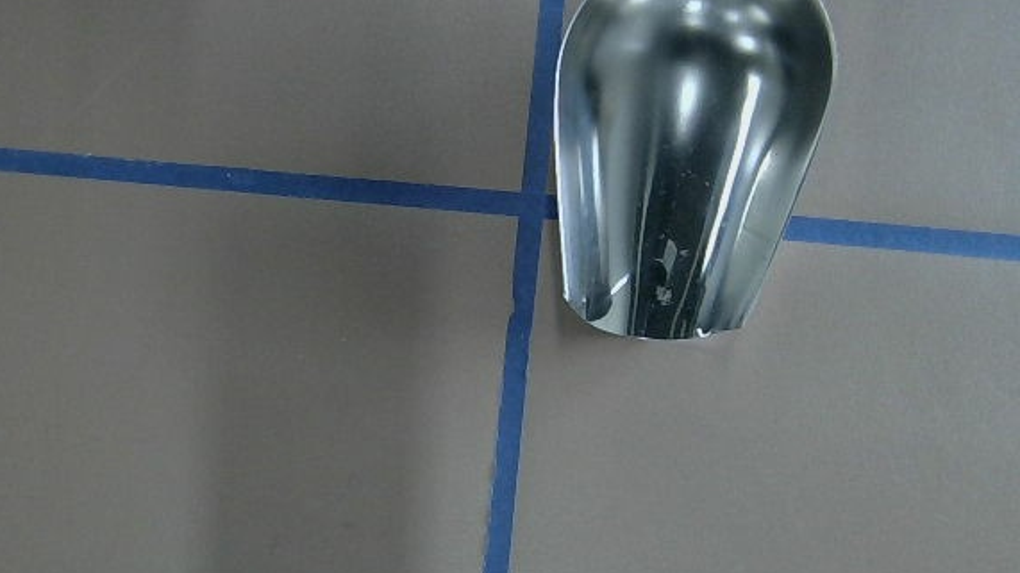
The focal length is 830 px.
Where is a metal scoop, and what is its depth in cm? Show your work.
Pixel: (690, 145)
Edges: (554, 90), (829, 90)
Span in pixels = 829 − 554 = 275 px
True span ≈ 9.6 cm
Distance = focal length × true span ÷ span in pixels = 830 × 9.6 ÷ 275 = 29.0 cm
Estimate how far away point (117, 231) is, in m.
0.349
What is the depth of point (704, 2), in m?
0.289
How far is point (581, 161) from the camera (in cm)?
30.7
